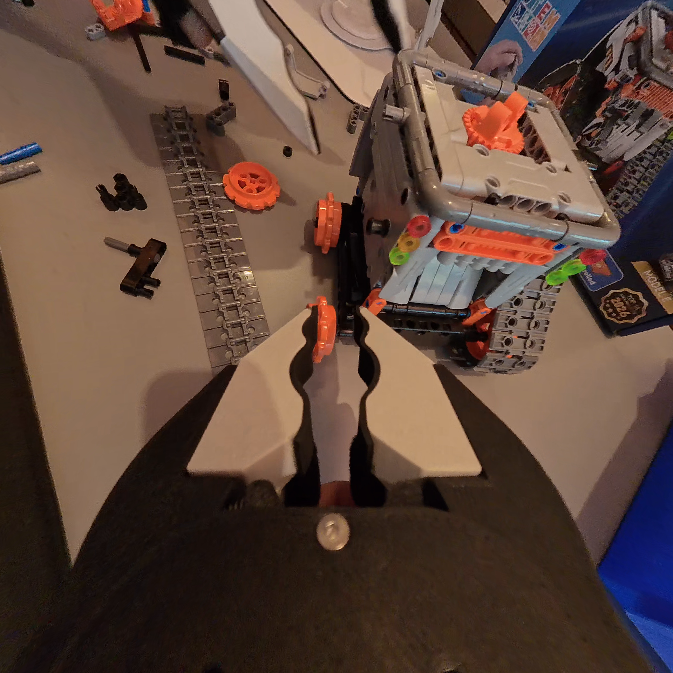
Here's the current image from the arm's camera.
Q1. what's the real distance the spot at pixel 558,38 to the spot at pixel 384,359
A1. 34.5 centimeters

Q2. Would the spot at pixel 558,38 be more than 11 centimeters from the camera in this shot?
A2. yes

Q3. For the spot at pixel 467,319 and the spot at pixel 427,209, how much farther from the camera is the first?
A3. 7.6 centimeters

Q4. quick q: the spot at pixel 129,389 under 8 centimeters from the cam?
A4. no

